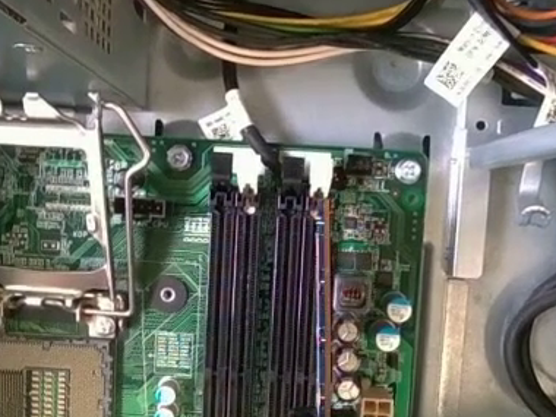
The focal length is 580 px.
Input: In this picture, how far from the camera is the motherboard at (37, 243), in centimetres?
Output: Approx. 18.5 cm
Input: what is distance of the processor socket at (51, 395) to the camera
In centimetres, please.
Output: Approx. 18.4 cm
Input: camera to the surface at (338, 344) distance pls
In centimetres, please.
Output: Approx. 17.9 cm
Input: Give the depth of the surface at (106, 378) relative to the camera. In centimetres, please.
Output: Approx. 18.3 cm
